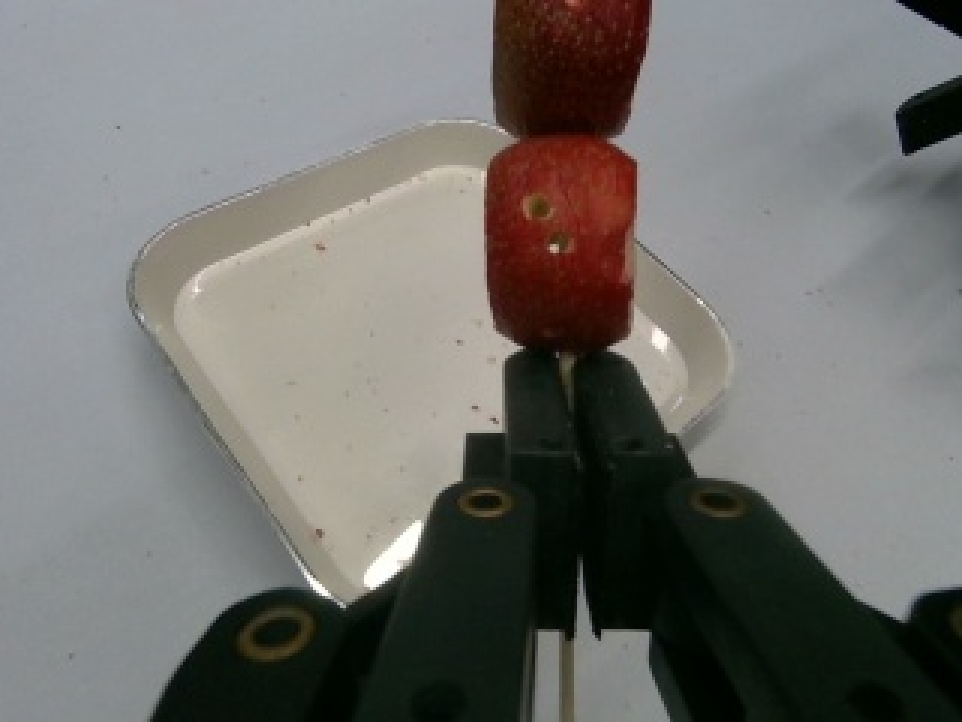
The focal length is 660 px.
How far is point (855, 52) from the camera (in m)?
0.371
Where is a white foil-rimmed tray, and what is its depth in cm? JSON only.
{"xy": [308, 290], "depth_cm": 21.9}
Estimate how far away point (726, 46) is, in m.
0.352
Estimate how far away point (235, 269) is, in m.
0.219
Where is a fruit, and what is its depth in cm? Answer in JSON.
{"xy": [560, 203], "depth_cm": 8.6}
